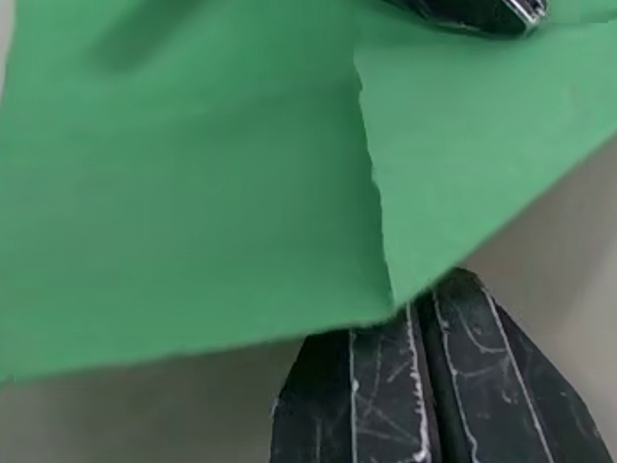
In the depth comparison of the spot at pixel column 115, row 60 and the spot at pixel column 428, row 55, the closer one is the spot at pixel column 428, row 55.
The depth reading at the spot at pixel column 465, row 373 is 67mm.
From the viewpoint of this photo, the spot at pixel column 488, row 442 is 61mm away.
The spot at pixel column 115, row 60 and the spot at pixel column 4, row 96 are 29mm apart.
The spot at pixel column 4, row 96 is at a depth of 159mm.
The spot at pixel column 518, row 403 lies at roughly 64mm from the camera.
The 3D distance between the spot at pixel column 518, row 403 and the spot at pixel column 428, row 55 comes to 74mm.
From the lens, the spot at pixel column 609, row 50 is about 109mm away.
